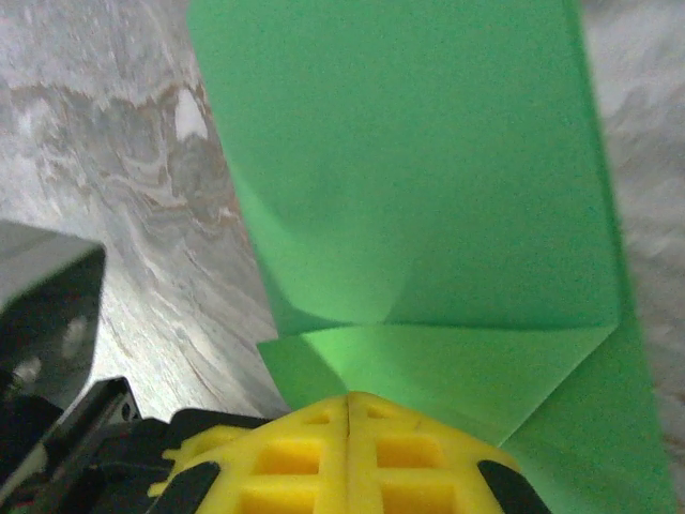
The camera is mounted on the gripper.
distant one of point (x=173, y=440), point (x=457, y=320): point (x=173, y=440)
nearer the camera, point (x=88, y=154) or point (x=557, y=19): point (x=557, y=19)
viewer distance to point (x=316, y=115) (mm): 107
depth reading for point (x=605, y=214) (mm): 69
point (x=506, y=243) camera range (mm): 81
